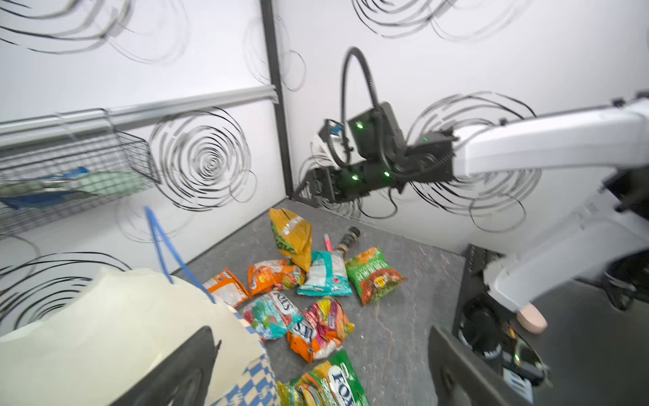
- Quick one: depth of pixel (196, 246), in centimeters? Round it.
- 76 centimeters
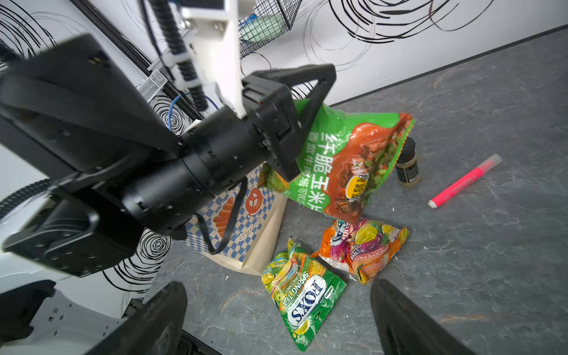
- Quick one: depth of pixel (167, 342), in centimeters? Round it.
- 8 centimeters
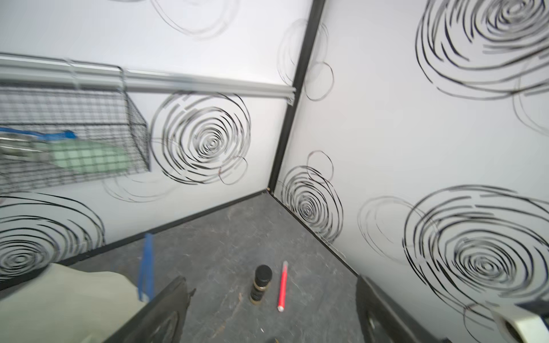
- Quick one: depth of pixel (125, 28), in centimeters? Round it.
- 37 centimeters
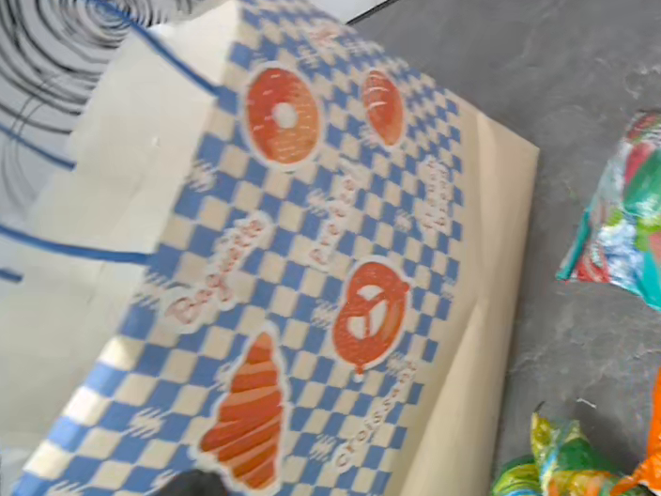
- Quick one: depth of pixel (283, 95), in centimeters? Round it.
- 33 centimeters
